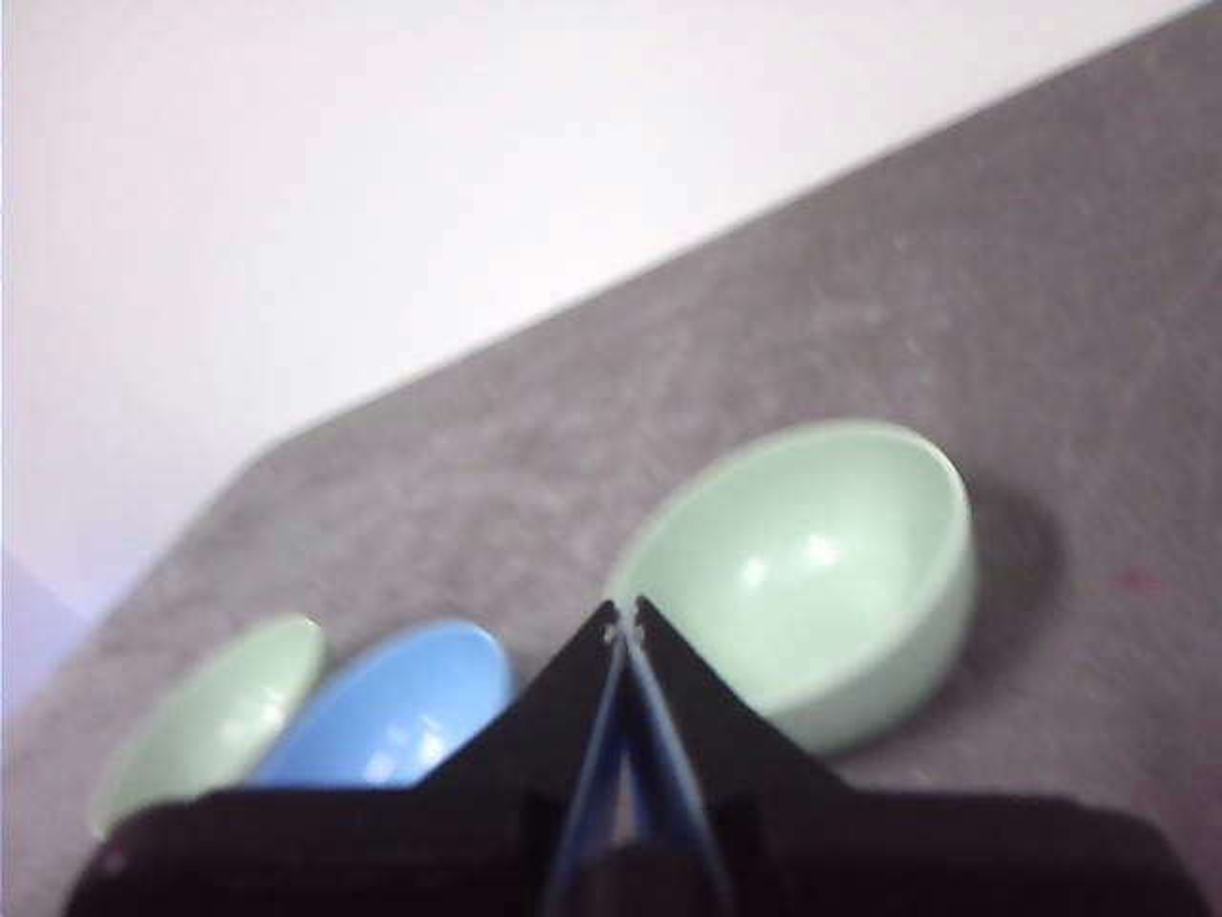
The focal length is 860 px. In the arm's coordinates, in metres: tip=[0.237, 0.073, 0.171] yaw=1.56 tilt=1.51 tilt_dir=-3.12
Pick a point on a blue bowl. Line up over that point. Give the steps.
Blue bowl: at (392, 715)
Spot straight below the gripper: below the picture
Error right in the picture ≈ -0.190 m
Error up in the picture ≈ 0.204 m
Picture right, in the arm's axes = (cos(yaw), sin(yaw)) = (cos(1.56), sin(1.56)) = (0.011, 1.000)
Picture up, in the arm's axes = (-sin(yaw), cos(yaw)) = (-1.000, 0.011)
Move = error right × picture right + error up × picture up = -0.190 × (0.011, 1.000) + 0.204 × (-1.000, 0.011) = (-0.206, -0.188) m
Target = tip + move = (0.237, 0.073) + (-0.206, -0.188) = (0.031, -0.115) m
Length of the move = √((-0.206)² + (-0.188)²) = 0.279 m
Lined up before the move (within 0.02 m)? 0.279 ≥ 0.02, so no
